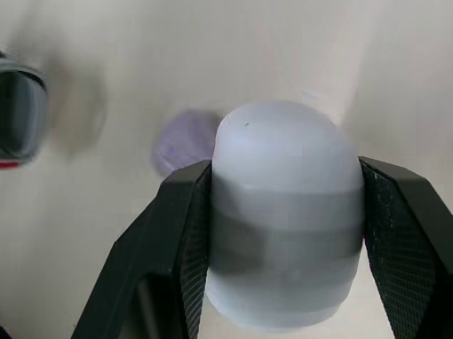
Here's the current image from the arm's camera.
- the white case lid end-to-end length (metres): 0.06
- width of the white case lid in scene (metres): 0.04
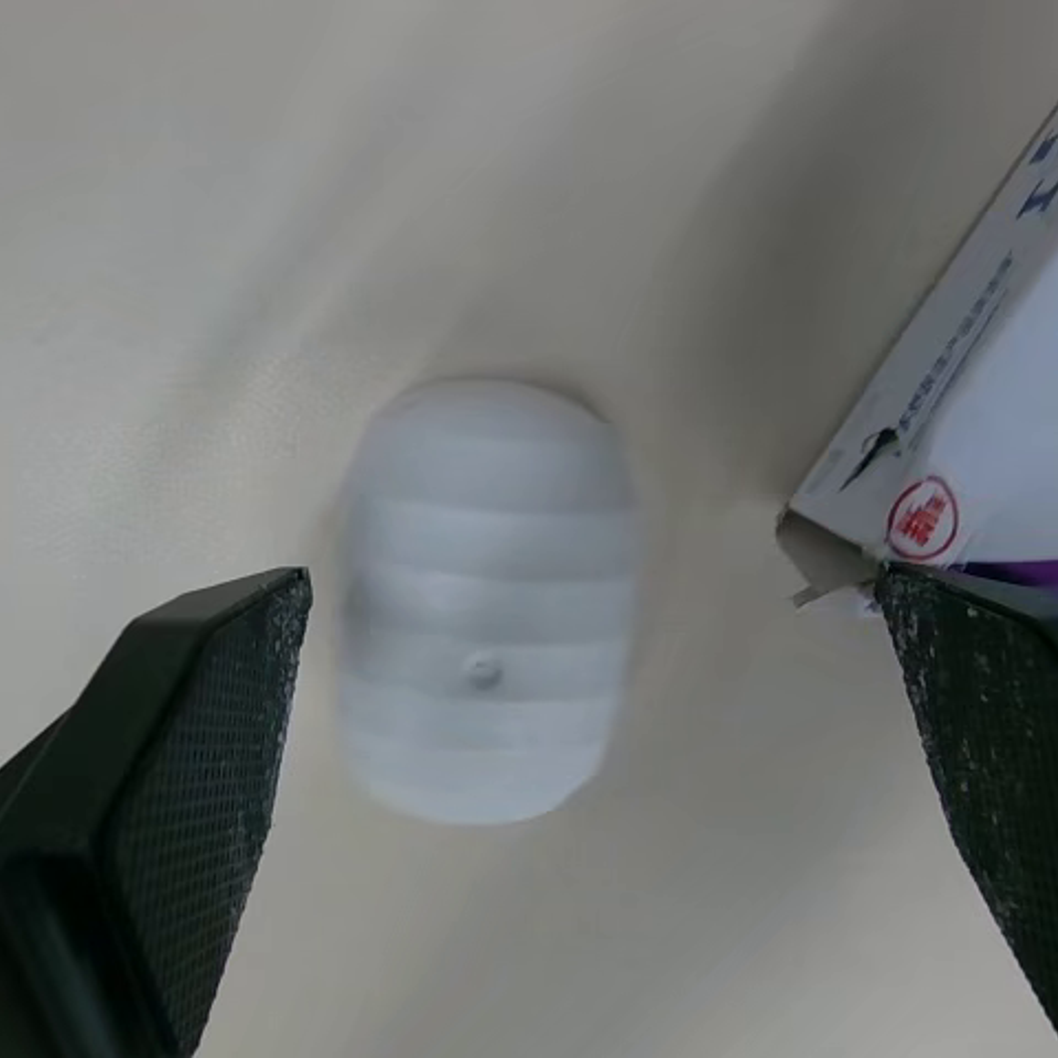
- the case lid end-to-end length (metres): 0.07
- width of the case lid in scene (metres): 0.04
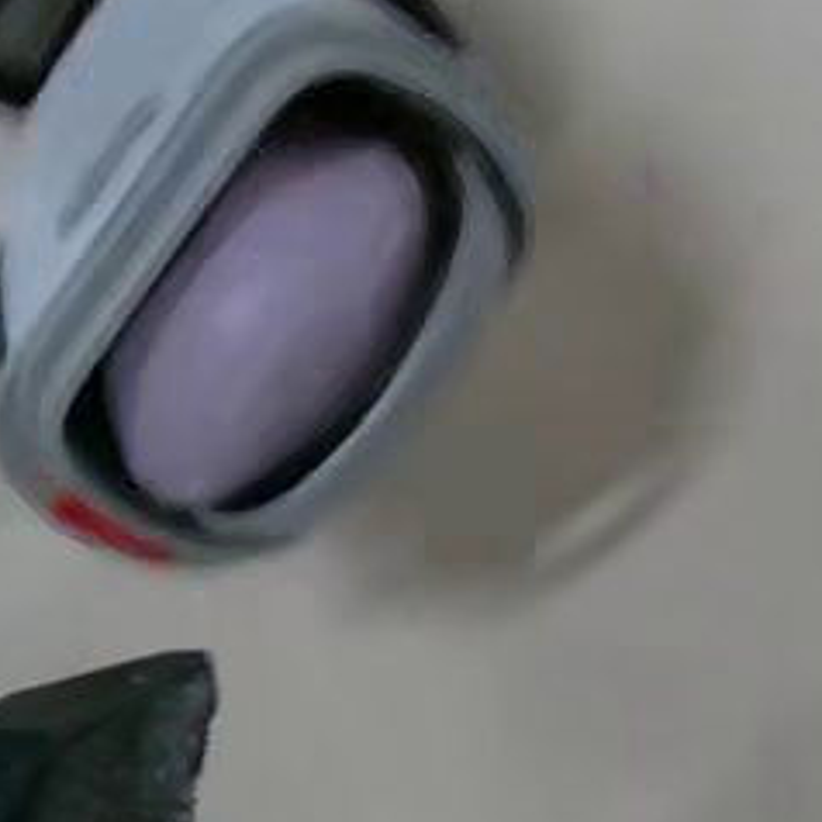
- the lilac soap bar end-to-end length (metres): 0.05
